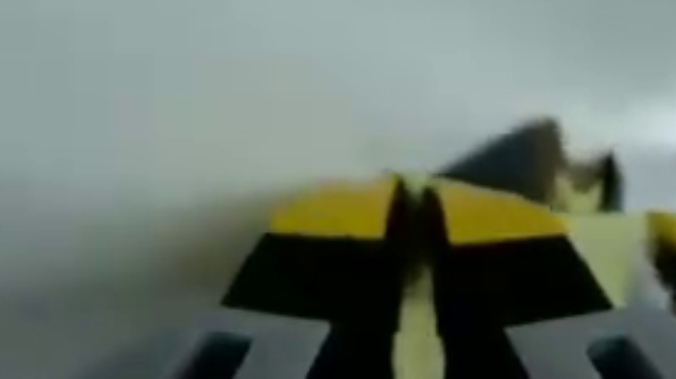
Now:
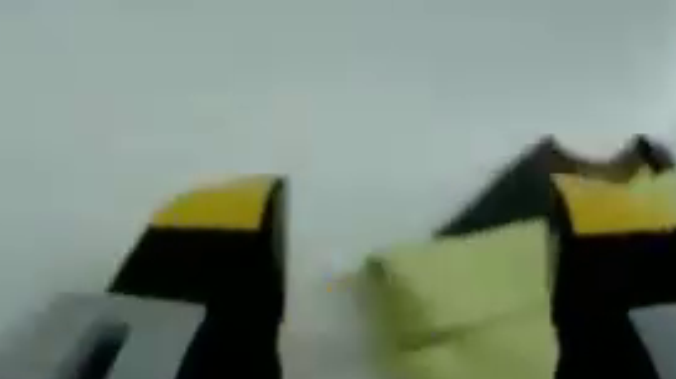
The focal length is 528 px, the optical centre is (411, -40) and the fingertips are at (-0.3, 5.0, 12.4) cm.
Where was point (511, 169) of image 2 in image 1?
[511, 137]
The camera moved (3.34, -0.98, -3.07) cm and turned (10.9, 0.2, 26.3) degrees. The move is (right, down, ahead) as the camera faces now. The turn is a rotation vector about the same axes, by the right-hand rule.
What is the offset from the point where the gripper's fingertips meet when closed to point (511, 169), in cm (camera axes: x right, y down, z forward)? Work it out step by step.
Match in image 1: (511, 137)
Lens distortion: large, but it has little effect on this depth
Corrected for the turn = (511, 137) rotated by (-10.9, -0.2, -26.3) degrees = (614, 184)
Shift in x = 614 - 511 = 103 px
Pixels from centre = 614 - 411 = 203 px
Depth = (focal length · move right - pixels from centre · move ahead) / shift = (528 · 3.34 - 203 · (-3.07)) / 103 = (1763.52 - (-623.21)) / 103 = 2386.73 / 103 = 23.2 cm
Right of the camera ≈ 4.7 cm
Down from the camera ≈ 9.8 cm
Offset = (right, down, depth) - fingertips = (4.7, 9.8, 23.2) - (-0.3, 5.0, 12.4) = (5.0, 4.8, 10.8) cm
If I closed now, would that point be between the fingertips? no
